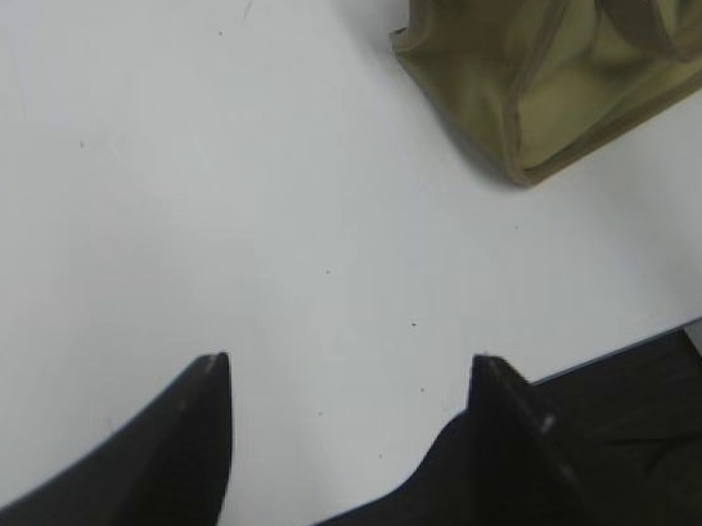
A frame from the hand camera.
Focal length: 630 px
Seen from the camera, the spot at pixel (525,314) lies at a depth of 0.373 m.
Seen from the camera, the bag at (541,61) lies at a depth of 0.343 m.
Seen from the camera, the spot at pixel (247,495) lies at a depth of 0.320 m.
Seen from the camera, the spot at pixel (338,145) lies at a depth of 0.416 m.
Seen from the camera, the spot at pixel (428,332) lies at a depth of 0.363 m.
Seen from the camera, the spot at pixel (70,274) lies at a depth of 0.362 m.
